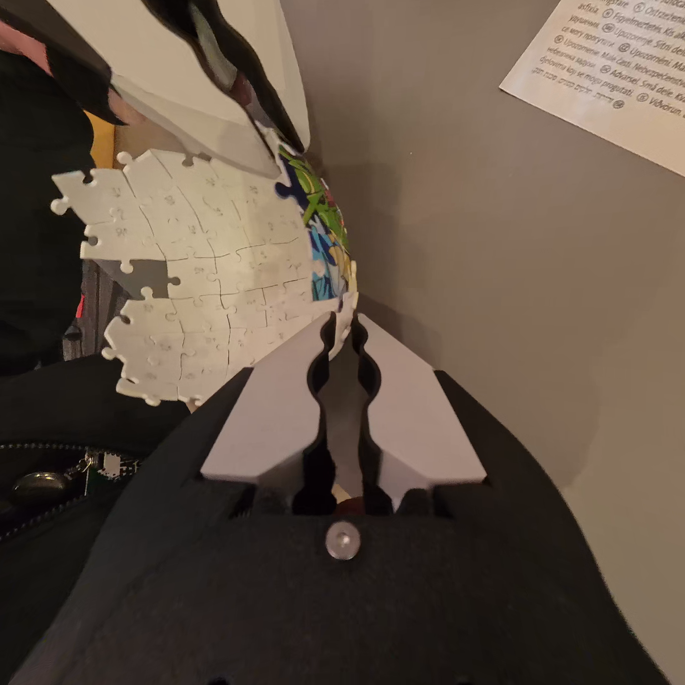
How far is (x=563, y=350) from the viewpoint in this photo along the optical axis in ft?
0.375

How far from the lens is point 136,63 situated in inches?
3.59

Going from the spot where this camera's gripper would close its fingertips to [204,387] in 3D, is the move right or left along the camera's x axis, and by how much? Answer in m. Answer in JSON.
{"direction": "left", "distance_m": 0.079}

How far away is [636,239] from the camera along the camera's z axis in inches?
3.91

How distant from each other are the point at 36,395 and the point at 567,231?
14.84 inches

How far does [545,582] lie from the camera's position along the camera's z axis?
0.045 metres

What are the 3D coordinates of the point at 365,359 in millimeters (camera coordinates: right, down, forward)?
(8, 6, 103)

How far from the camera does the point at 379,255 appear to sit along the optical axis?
159 mm

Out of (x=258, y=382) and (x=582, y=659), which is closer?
(x=582, y=659)

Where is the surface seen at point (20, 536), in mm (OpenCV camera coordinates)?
(-205, 124, 184)

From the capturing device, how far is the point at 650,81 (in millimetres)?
94

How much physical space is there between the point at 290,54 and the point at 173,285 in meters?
0.121

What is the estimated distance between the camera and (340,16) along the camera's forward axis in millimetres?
158

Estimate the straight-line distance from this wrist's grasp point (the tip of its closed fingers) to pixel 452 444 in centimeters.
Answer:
9.4

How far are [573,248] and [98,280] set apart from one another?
173.3cm

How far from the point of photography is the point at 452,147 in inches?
5.17

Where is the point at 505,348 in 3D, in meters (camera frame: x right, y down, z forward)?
(0.072, 0.003, 0.126)

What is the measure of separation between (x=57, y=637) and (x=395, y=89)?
0.688 feet

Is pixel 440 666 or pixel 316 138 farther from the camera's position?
pixel 316 138

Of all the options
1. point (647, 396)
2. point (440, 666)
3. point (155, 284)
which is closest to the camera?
point (440, 666)

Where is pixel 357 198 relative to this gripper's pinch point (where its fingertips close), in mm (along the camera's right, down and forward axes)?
(8, -67, 10)

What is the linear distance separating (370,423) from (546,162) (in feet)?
0.400

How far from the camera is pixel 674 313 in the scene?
96mm

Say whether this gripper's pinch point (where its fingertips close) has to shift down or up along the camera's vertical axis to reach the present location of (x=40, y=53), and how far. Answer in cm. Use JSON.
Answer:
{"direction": "up", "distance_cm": 9.9}

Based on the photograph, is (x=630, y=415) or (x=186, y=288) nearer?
(x=630, y=415)

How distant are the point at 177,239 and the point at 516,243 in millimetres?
167

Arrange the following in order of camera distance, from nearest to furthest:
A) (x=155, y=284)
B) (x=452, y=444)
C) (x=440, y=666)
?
(x=440, y=666) → (x=452, y=444) → (x=155, y=284)
